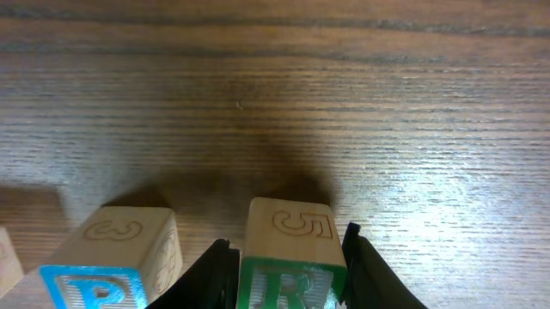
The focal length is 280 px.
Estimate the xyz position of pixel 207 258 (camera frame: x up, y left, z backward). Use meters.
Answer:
(-0.028, 0.017, -0.074)

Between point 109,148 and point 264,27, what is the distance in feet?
0.223

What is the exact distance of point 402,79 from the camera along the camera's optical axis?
8.7cm

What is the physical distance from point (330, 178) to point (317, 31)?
0.050m

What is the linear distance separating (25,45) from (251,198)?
3.43 inches

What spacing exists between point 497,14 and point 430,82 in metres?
0.024

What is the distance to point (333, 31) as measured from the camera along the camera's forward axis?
8.1 cm

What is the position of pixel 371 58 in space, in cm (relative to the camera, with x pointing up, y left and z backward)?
(2.9, -3.0, -8.4)

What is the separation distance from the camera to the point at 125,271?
8.2 centimetres

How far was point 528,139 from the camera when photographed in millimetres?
94

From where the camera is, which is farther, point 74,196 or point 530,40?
point 74,196

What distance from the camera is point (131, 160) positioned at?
0.100 m

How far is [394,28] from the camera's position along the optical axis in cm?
8.1

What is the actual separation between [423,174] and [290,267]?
59 mm

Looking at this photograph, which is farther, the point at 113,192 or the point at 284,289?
the point at 113,192

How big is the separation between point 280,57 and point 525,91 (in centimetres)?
7.8

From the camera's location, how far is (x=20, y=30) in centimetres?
8.3

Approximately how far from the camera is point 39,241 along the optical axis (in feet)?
0.382

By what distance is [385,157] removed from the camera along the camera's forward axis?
0.319 feet

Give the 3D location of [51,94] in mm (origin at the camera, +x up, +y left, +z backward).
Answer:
(19, 73, -91)
